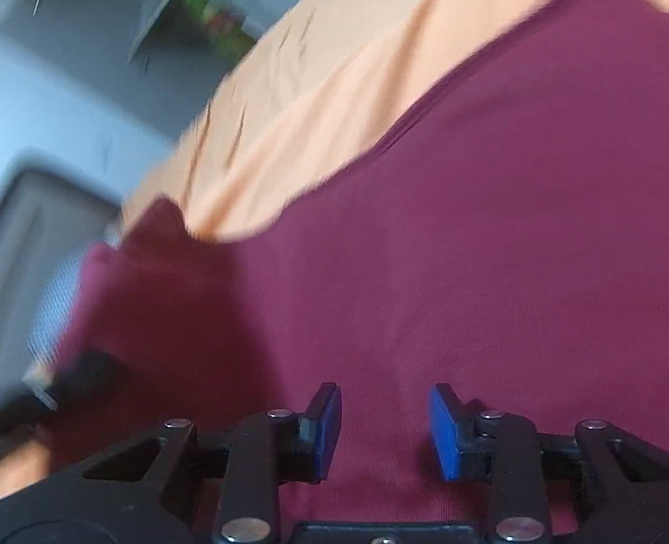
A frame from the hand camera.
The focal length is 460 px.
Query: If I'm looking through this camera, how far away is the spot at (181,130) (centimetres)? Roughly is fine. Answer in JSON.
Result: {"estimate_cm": 259}
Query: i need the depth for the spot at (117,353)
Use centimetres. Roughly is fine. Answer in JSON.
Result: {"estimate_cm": 20}
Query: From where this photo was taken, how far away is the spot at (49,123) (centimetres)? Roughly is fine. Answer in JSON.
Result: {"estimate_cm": 201}
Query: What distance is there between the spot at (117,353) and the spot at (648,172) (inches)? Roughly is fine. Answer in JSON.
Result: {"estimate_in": 9}
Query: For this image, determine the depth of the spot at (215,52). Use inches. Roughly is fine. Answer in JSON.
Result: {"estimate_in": 117}
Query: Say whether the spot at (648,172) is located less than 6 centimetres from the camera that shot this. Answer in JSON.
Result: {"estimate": false}
